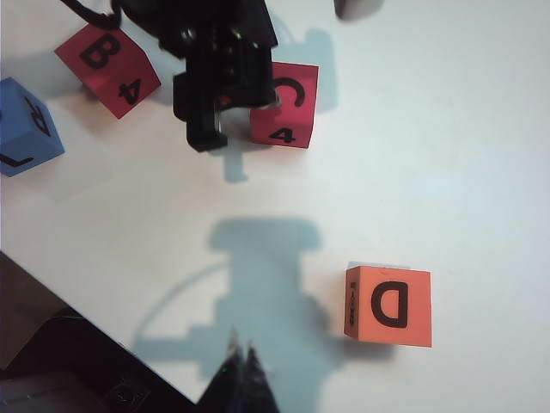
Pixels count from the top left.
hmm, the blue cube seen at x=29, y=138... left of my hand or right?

left

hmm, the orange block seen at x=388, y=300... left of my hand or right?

right

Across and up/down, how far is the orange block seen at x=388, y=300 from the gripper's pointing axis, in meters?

right by 0.082 meters and down by 0.117 meters

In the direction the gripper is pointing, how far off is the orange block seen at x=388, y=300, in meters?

approximately 0.137 meters

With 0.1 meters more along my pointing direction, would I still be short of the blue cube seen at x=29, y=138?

yes

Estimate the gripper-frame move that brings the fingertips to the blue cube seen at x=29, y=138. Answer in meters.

left by 0.187 meters, down by 0.031 meters and forward by 0.217 meters

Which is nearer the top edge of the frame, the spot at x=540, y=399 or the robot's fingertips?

the robot's fingertips

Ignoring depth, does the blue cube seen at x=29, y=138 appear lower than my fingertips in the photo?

no

